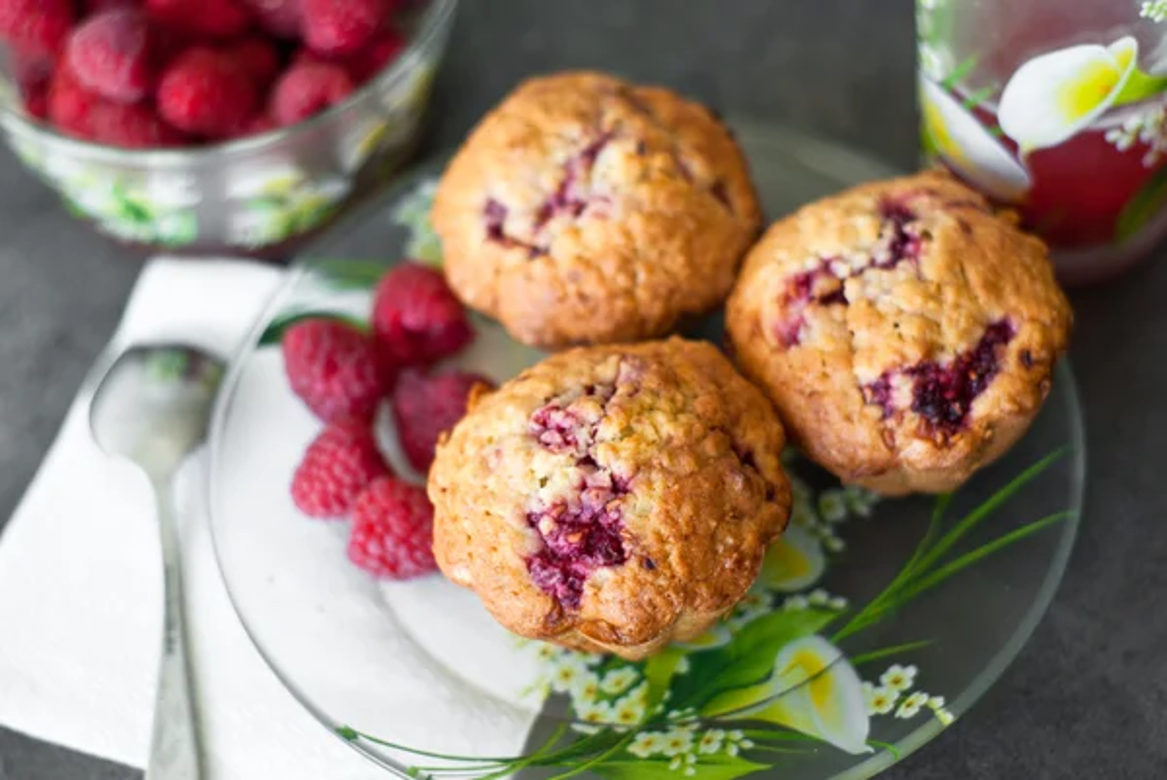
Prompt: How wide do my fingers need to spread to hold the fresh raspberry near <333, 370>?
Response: 2 cm

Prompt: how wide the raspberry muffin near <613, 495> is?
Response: 7 cm

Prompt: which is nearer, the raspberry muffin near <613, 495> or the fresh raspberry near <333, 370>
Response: The raspberry muffin

